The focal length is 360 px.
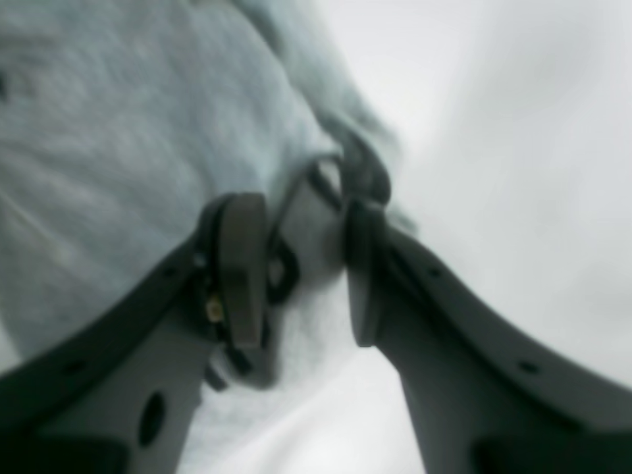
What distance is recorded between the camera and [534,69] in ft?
0.568

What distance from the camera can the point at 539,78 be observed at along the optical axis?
17.3cm

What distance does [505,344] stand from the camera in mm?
59

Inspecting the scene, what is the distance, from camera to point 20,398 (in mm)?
47

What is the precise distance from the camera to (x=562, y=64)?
0.565 feet

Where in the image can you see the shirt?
(131, 165)

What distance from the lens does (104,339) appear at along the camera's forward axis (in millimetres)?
61
